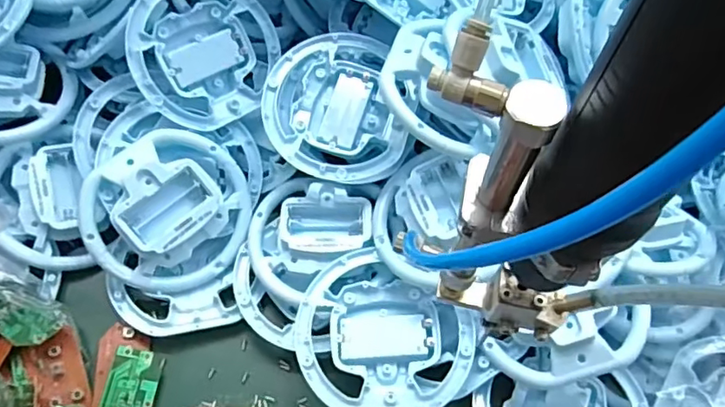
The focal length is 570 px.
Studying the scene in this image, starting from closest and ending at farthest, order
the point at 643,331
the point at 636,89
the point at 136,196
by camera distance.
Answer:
the point at 636,89 < the point at 643,331 < the point at 136,196

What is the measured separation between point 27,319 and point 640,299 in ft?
1.120

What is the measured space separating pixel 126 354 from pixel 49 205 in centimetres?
11.4

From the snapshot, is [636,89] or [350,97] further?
[350,97]

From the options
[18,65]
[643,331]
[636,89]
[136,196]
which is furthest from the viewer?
[18,65]

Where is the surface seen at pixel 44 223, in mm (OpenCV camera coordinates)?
(-209, 13, 385)

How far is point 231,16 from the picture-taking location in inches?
16.14

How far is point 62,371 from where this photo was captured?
358 mm

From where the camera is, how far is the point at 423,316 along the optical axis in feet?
1.164

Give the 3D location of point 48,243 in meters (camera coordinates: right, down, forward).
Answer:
(-0.208, 0.027, 0.389)

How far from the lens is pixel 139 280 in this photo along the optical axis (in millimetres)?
372

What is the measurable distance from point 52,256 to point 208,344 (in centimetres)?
12.0

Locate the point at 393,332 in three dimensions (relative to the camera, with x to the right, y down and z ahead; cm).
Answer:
(1.9, 7.9, 35.2)

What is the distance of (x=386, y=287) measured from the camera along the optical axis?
36.4cm

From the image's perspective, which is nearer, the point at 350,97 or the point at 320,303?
the point at 320,303

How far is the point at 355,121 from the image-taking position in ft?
1.276

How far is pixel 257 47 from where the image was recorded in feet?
1.400

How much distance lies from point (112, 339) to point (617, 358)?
0.305 meters

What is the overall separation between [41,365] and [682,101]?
1.220ft

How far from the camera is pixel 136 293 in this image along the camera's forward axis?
386mm

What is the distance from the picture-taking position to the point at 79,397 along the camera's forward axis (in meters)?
0.355

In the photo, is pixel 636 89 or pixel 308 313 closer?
pixel 636 89

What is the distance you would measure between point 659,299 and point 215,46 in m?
0.326
